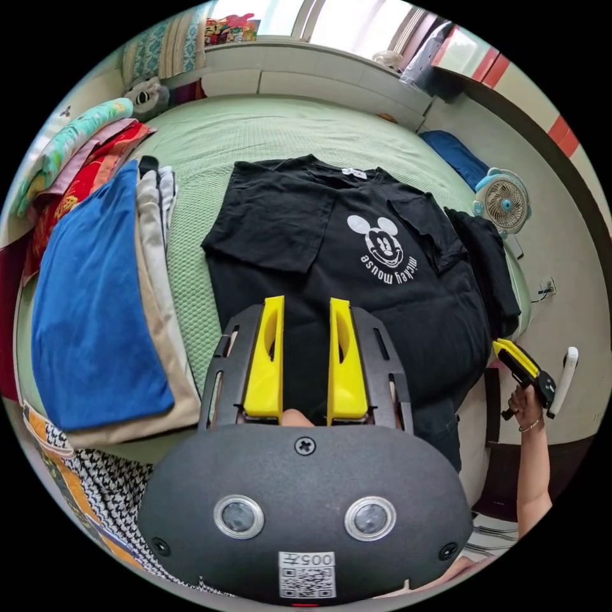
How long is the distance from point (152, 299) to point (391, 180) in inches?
23.75

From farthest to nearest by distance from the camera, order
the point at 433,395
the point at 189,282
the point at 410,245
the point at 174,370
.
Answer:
the point at 410,245
the point at 433,395
the point at 189,282
the point at 174,370

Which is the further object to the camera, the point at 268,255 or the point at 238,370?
the point at 268,255

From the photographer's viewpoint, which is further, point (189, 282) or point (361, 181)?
point (361, 181)

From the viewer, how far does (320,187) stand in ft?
1.05

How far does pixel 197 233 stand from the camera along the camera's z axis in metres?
0.24

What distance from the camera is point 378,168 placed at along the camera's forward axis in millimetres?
390

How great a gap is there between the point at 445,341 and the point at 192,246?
488 mm

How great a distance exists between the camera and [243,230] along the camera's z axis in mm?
261

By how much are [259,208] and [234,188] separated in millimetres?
73

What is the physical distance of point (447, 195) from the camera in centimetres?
49.3

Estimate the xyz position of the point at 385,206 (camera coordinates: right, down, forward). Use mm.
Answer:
(179, -247, 363)

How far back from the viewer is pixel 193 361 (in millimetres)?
207

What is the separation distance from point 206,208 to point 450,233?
1.944 ft

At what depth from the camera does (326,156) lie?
381mm

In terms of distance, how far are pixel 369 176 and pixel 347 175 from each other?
0.07 meters

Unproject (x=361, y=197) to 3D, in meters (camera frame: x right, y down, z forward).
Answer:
(0.116, -0.255, 0.347)

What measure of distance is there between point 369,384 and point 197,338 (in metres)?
0.23

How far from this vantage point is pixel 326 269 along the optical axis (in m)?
0.28

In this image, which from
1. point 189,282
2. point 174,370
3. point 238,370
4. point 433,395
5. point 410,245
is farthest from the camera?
point 410,245

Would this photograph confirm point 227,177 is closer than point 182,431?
No

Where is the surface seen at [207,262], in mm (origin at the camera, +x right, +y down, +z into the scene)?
(-155, -72, 239)

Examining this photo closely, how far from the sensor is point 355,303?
27.7 centimetres
